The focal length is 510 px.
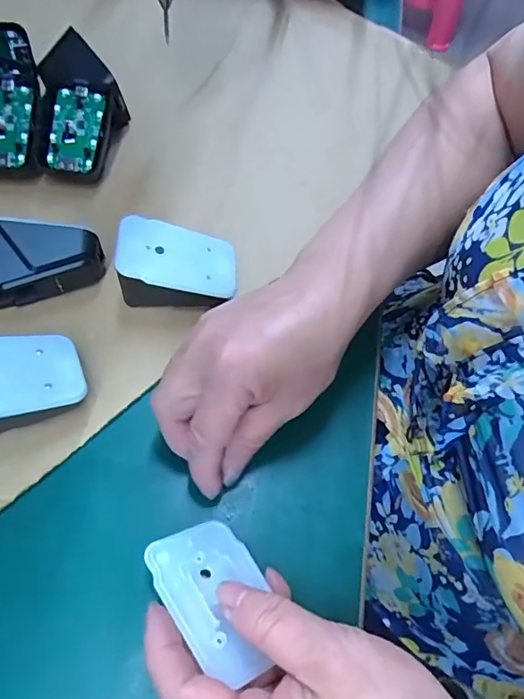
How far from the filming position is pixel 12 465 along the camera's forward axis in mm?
256

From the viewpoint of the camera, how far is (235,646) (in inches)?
7.92

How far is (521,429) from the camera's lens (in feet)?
0.643

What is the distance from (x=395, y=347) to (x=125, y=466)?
0.615 ft

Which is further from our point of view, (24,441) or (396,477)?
(396,477)

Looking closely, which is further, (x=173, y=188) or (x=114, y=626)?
(x=173, y=188)

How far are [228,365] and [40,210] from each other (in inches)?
8.79

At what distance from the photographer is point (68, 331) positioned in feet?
0.993

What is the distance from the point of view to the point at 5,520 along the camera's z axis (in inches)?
9.63

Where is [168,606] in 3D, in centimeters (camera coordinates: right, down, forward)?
(-4.0, 11.0, 21.2)

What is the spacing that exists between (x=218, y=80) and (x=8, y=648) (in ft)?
1.400

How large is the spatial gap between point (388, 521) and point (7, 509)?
0.208 metres

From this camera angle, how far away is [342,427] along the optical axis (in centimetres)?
30.2

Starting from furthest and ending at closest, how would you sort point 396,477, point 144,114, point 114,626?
point 144,114 → point 396,477 → point 114,626

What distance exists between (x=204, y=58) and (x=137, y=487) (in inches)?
14.61

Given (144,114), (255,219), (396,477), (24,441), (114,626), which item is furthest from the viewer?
(255,219)

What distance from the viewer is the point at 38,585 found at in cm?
23.7

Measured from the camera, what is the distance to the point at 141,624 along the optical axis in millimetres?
235

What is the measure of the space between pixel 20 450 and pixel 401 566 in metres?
0.222

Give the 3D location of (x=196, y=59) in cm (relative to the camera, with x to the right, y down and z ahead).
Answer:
(-5.6, -24.7, 44.7)

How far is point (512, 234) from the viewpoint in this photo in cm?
21.5

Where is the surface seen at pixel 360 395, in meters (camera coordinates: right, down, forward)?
(0.061, 0.029, 0.314)
